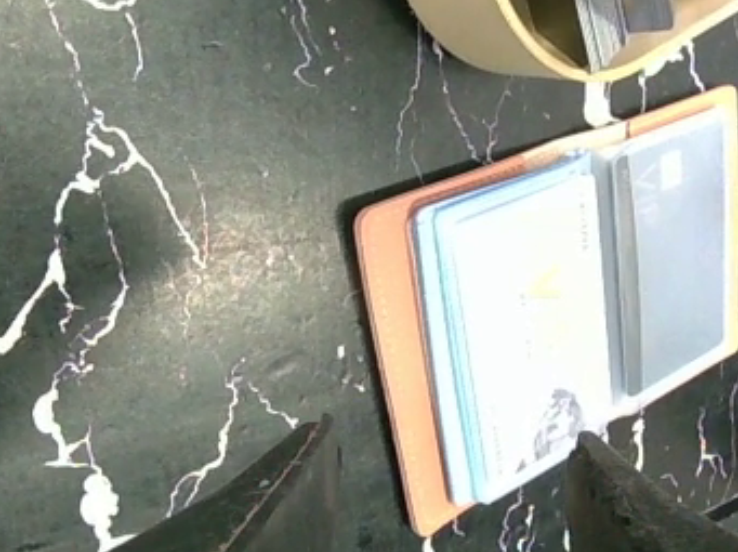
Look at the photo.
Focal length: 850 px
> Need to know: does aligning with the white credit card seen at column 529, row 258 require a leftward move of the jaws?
No
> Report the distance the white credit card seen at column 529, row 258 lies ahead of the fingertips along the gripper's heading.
9.3cm
